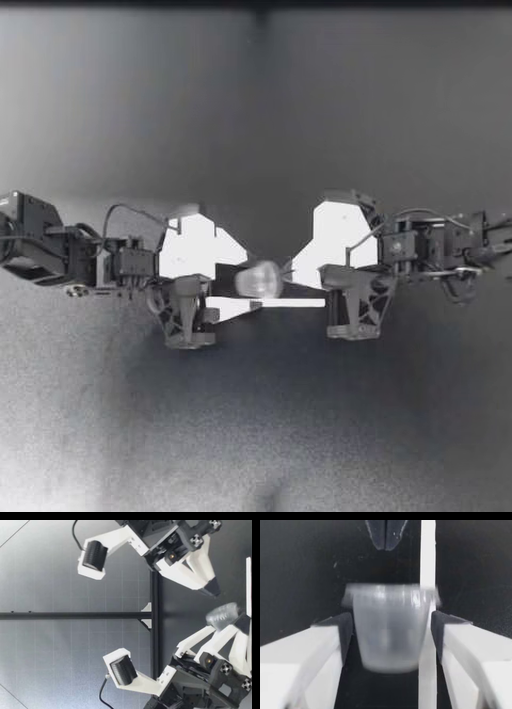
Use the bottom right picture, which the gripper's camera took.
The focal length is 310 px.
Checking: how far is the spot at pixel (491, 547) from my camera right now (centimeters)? 17.7 cm
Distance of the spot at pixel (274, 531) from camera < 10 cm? no
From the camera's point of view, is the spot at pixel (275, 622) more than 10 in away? no
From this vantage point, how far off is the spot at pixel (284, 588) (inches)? 6.8 in
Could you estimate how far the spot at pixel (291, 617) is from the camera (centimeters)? 16.7 cm
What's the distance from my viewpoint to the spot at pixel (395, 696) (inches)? 5.9 in
